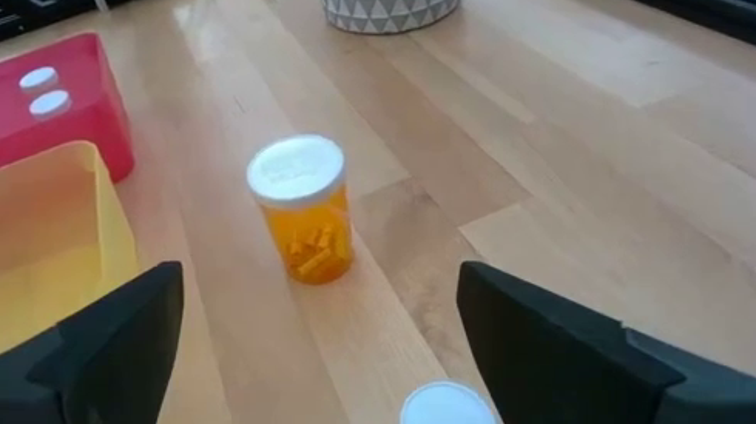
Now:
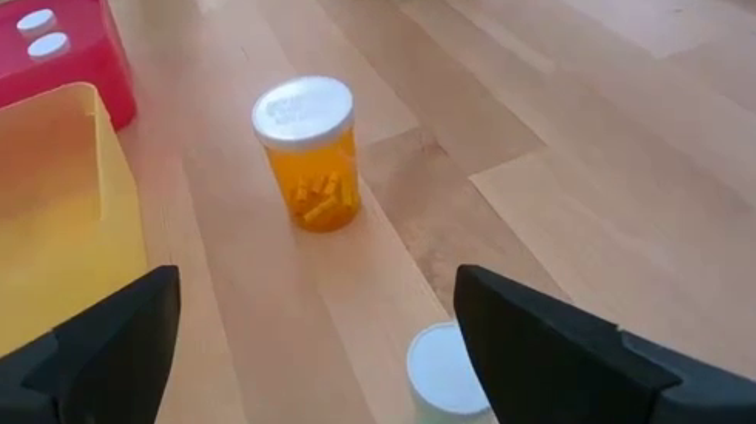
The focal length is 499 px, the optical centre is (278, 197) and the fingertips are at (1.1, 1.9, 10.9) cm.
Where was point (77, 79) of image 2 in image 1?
[78, 137]
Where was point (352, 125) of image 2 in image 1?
[344, 182]
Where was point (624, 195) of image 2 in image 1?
[607, 243]
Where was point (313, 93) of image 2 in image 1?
[306, 152]
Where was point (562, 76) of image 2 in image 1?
[544, 127]
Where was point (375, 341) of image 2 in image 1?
[372, 394]
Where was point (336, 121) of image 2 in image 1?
[327, 180]
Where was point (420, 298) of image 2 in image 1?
[414, 352]
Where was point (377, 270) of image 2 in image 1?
[371, 322]
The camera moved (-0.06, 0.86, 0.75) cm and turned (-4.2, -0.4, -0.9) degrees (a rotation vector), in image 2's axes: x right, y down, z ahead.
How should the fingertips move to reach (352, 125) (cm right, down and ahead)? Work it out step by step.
Match in image 1: (344, 182)
Lens distortion: small
With the camera's turn undone = (344, 182) rotated by (4.2, 0.4, 0.9) degrees = (348, 146)
Disparity in y = 146 − 125 = 21 px
Pixels from centre = 146 − 197 = -51 px
Depth = (focal length × move down − pixels from centre × move ahead) / disparity = (499 × 0.86 − (-51) × 0.75) / 21 = (429.14 − (-38.25)) / 21 = 467.39 / 21 = 22.3 cm
Right of the camera = (x − centre x) × depth / focal length = (352 − 278) × 22.3 / 499 = 3.3 cm
Down from the camera = (y − centre y) × depth / focal length = (125 − 197) × 22.3 / 499 = -3.2 cm
Offset = (right, down, depth) − fingertips = (3.3, -3.2, 22.3) − (1.1, 1.9, 10.9) = (2.2, -5.1, 11.4) cm
Would the fingertips close on that exact spot? no
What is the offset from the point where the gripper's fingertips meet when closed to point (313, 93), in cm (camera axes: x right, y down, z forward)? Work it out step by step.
Match in image 1: (306, 152)
Lens distortion: small
With the camera's turn undone = (306, 152) rotated by (4.2, 0.4, 0.9) degrees = (311, 115)
Disparity in y = 115 − 93 = 22 px
Pixels from centre = 115 − 197 = -82 px
Depth = (focal length × move down − pixels from centre × move ahead) / disparity = (499 × 0.86 − (-82) × 0.75) / 22 = (429.14 − (-61.5)) / 22 = 490.64 / 22 = 22.3 cm
Right of the camera = (x − centre x) × depth / focal length = (313 − 278) × 22.3 / 499 = 1.6 cm
Down from the camera = (y − centre y) × depth / focal length = (93 − 197) × 22.3 / 499 = -4.6 cm
Offset = (right, down, depth) − fingertips = (1.6, -4.6, 22.3) − (1.1, 1.9, 10.9) = (0.5, -6.5, 11.4) cm
Would the fingertips close on that exact spot? no
